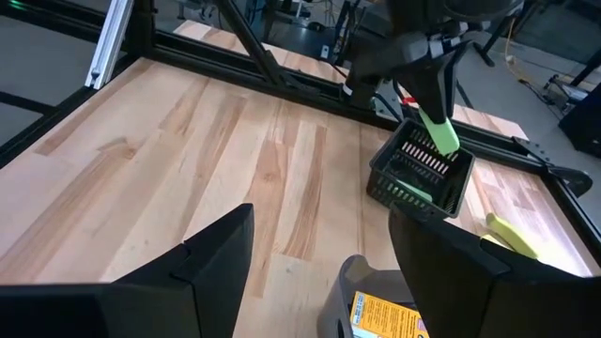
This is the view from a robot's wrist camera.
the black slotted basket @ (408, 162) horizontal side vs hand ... right
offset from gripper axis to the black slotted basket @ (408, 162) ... 0.156 meters right and 0.103 meters down
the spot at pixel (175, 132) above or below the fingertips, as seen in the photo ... above
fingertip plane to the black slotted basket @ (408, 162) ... 0.347 meters
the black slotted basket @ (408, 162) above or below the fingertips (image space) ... above
